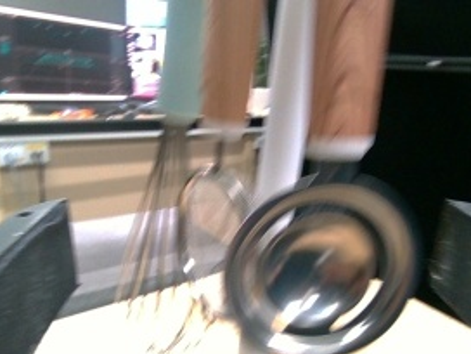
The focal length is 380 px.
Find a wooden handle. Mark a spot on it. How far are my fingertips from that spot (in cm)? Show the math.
Where the fingertips would meet: pixel (248, 215), depth ≈ 11.2 cm
Wooden handle: pixel (234, 18), depth ≈ 16.2 cm
Ahead = object depth − fingertip depth = 16.2 − 11.2 = 5.0 cm
Right of the fingertips ≈ -0.1 cm
Down from the fingertips ≈ -8.4 cm
Distance = √(ahead² + right² + down²) = √(5.0² + (-0.1)² + (-8.4)²) = 9.8 cm
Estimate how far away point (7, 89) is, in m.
1.546
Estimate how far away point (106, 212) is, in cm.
165.6
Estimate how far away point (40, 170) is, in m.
1.418
